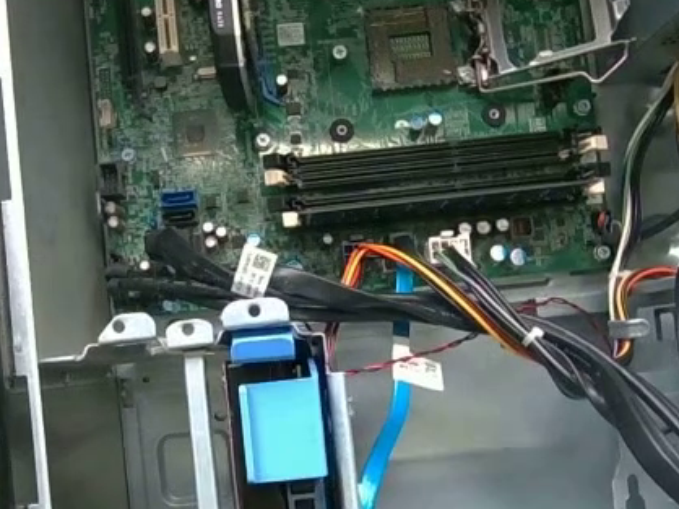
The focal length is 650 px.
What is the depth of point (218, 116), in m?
0.315
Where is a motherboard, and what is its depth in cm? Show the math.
Location: (289, 104)
Edges: (95, 102), (592, 102)
Size in pixels = 592 - 95 = 497 px
Real size: about 24.1 cm
Distance from the camera = focal length * real size / size in pixels = 650 * 24.1 / 497 = 31.5 cm
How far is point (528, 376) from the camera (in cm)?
32.6
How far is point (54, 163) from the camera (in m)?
0.247
